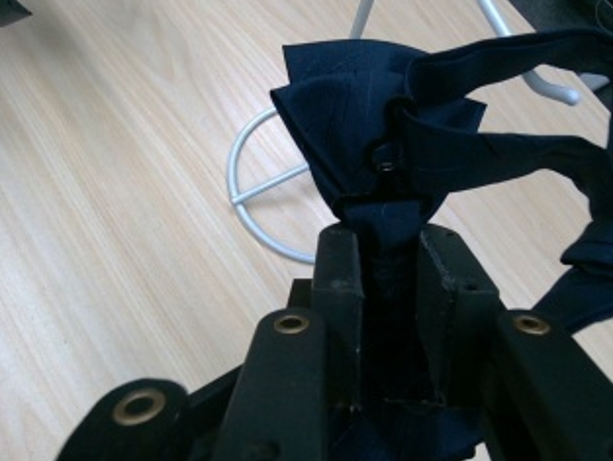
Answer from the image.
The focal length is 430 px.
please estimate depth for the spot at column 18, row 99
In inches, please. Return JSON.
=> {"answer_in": 12}
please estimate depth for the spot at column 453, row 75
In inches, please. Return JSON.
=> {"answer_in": 4}
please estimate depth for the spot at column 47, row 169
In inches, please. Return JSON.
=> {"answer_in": 12}
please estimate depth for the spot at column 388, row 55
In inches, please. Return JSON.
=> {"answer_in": 4}
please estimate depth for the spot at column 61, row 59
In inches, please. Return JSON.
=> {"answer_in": 13}
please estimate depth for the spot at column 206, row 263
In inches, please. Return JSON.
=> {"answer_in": 11}
